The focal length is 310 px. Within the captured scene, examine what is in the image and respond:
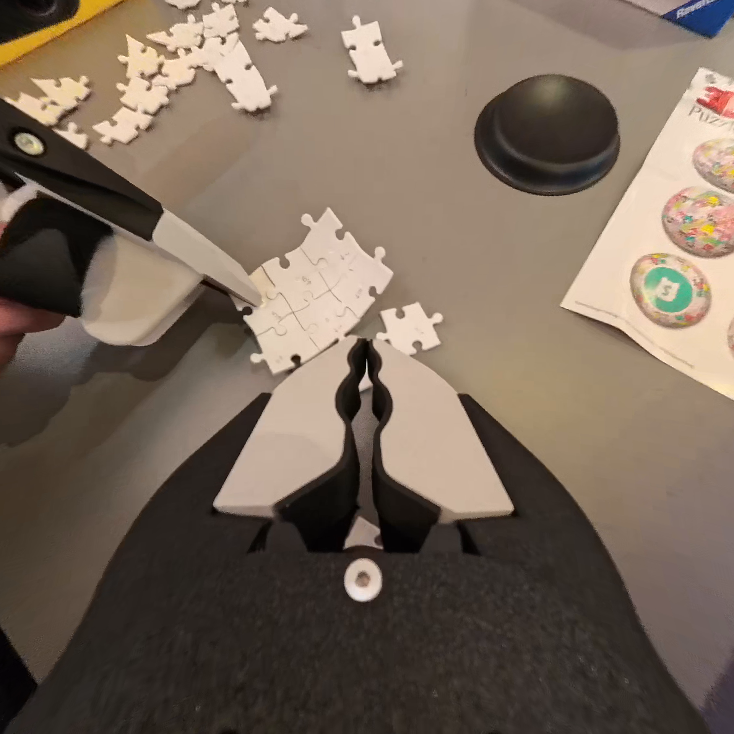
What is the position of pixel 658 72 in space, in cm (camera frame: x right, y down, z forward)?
(20.0, -20.3, 21.2)

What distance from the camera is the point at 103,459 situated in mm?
167

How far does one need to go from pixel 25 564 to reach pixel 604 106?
1.370 ft

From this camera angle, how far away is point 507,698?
0.127 ft

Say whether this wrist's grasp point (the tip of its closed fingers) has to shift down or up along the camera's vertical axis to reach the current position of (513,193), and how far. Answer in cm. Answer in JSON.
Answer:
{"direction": "up", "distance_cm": 10.0}

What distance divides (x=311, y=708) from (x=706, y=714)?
0.669 feet

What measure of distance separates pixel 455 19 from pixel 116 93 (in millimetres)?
262

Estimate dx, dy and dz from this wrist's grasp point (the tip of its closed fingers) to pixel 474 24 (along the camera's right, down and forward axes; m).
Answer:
(0.082, -0.247, 0.089)

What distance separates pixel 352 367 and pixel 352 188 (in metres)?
0.153

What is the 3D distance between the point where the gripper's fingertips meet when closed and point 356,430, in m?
0.050

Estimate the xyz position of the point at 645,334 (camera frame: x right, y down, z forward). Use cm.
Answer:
(15.2, -1.8, 16.8)

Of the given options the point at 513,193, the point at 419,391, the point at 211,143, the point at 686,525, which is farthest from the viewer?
the point at 211,143

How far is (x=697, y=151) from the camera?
7.69 inches

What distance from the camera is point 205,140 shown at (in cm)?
21.8

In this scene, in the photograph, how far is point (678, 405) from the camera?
160 millimetres

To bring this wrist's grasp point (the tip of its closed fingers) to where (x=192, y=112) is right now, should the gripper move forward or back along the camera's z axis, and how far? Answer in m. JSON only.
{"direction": "forward", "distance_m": 0.081}

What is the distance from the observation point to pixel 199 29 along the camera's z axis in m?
0.240

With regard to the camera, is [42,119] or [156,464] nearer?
[156,464]

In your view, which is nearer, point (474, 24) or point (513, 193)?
point (513, 193)

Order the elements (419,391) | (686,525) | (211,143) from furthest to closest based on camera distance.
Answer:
(211,143)
(686,525)
(419,391)

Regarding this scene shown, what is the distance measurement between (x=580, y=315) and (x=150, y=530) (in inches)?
8.19

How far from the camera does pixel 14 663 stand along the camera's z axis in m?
0.148

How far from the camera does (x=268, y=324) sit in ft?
0.557

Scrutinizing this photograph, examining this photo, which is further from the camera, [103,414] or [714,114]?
[714,114]

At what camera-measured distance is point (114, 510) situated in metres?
0.161

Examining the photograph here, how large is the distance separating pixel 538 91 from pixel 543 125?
27 mm

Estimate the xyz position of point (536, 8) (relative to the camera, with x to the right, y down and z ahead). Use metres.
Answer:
(0.128, -0.270, 0.232)
